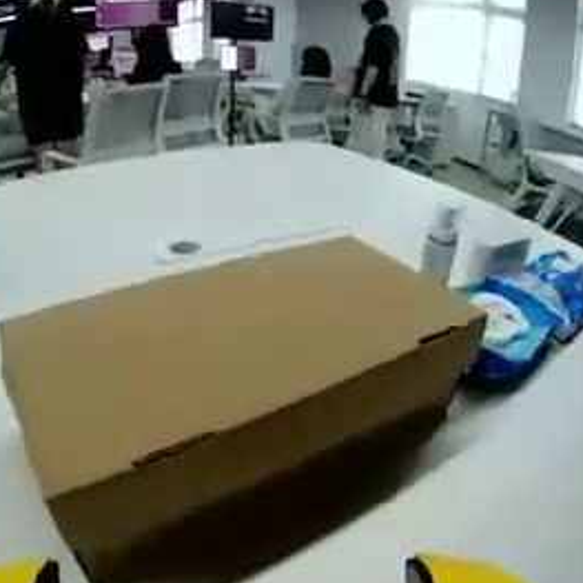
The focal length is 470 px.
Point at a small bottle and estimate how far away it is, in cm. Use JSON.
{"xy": [437, 251], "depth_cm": 43.2}
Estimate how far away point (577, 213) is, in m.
2.071
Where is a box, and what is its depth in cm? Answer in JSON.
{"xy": [182, 395], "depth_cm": 22.3}
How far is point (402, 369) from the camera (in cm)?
25.8
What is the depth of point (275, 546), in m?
0.255
